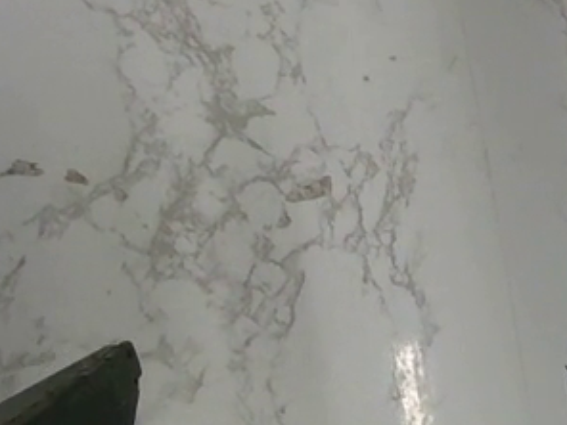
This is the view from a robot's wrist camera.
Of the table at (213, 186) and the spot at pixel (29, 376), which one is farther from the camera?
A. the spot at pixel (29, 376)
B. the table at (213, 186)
B
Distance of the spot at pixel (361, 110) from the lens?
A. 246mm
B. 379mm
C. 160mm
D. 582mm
B
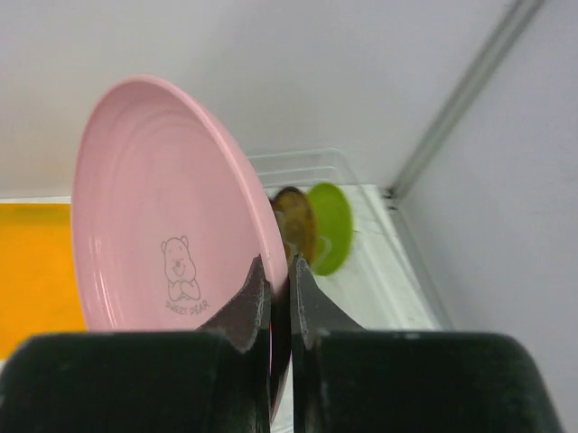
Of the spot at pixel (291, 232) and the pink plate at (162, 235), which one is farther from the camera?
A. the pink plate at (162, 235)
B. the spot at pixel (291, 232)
B
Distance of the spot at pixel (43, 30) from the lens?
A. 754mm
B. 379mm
B
